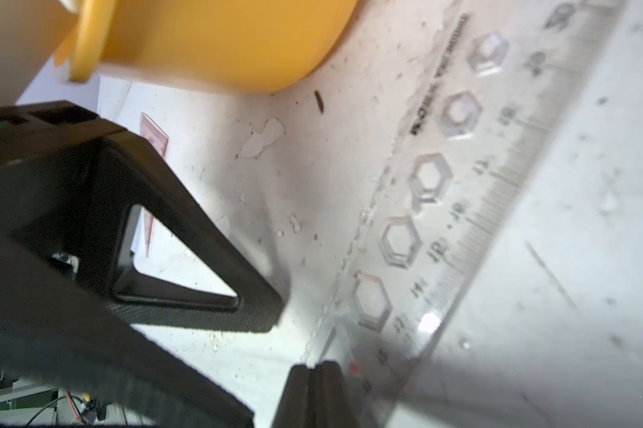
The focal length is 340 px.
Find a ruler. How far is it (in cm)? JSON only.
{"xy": [518, 50], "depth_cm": 6.7}
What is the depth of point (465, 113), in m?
0.075
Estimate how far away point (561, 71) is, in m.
0.061
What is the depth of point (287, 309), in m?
0.121
